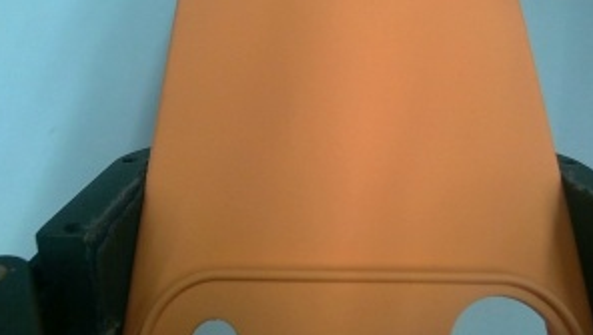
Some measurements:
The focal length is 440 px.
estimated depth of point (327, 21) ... 8 centimeters
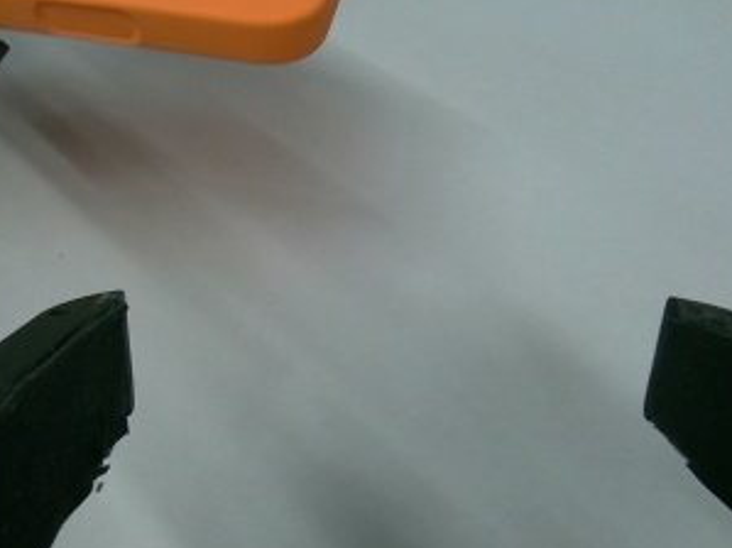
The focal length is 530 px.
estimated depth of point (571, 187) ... 20 centimeters
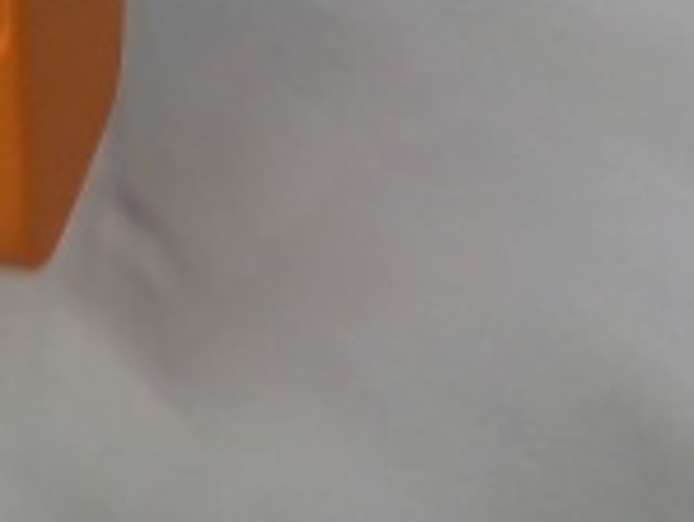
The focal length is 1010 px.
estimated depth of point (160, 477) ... 17 centimeters
